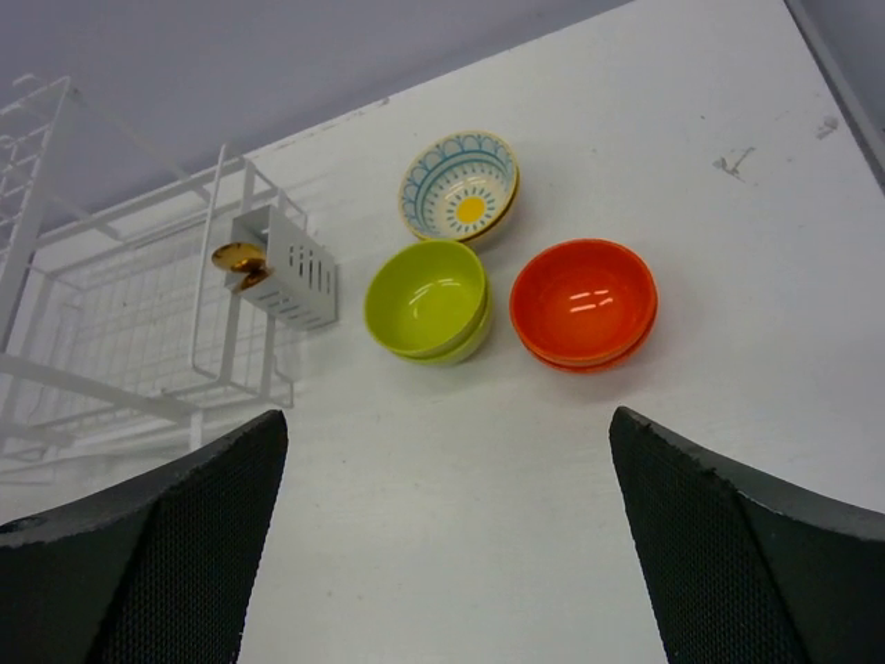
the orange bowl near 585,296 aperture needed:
4.4 in
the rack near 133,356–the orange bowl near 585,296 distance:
22.8 in
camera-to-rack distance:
27.5 in
